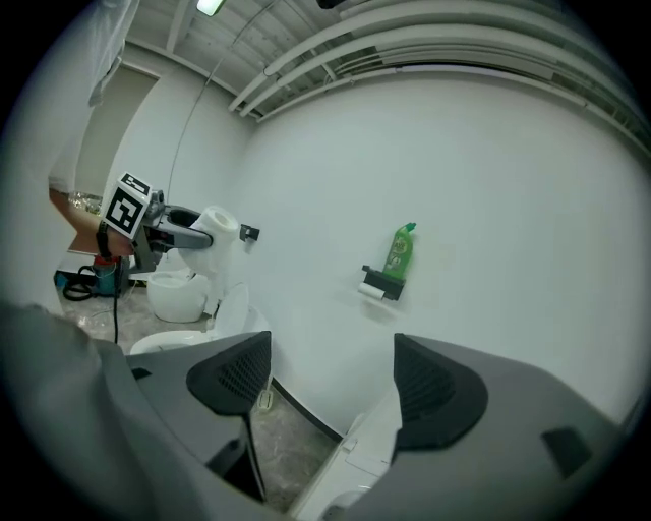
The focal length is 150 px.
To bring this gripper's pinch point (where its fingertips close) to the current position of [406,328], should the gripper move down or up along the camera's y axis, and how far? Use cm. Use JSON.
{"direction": "down", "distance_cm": 23.7}

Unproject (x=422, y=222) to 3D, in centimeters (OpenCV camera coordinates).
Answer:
(40.2, -14.9, 57.4)

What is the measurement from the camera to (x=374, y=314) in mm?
640

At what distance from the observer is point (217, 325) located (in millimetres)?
781

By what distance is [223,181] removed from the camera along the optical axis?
1.883 metres

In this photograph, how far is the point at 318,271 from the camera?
83.9cm

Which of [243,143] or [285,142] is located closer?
[285,142]

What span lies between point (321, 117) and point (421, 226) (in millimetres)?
1243

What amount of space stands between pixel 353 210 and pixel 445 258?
48.1cm

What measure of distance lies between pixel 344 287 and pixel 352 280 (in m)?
0.056

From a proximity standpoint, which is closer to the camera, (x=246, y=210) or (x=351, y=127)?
(x=351, y=127)

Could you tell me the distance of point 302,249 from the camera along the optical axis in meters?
0.927

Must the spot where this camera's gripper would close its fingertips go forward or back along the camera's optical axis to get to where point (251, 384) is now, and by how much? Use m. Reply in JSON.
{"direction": "back", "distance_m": 0.045}

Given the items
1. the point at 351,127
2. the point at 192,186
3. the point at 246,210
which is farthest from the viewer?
the point at 192,186

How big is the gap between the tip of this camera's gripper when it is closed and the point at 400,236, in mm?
569

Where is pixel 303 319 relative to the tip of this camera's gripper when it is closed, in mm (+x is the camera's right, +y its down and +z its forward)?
(-128, 306, 751)

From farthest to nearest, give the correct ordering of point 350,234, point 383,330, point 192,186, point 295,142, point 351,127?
point 192,186 → point 295,142 → point 351,127 → point 350,234 → point 383,330

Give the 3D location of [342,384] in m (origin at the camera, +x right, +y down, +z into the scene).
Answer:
(0.081, 0.660, 0.666)

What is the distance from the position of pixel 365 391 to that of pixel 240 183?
7.712 ft

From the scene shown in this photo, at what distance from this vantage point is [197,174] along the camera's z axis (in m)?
1.597

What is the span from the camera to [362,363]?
630 millimetres

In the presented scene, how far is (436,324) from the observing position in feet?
1.625

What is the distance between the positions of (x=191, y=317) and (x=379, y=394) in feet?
5.724

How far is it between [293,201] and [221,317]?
2.948ft

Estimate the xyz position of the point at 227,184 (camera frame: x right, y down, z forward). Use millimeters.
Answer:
(-1492, -1098, 1941)

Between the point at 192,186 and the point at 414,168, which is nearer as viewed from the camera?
the point at 414,168

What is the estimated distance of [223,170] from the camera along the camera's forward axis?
1835 mm
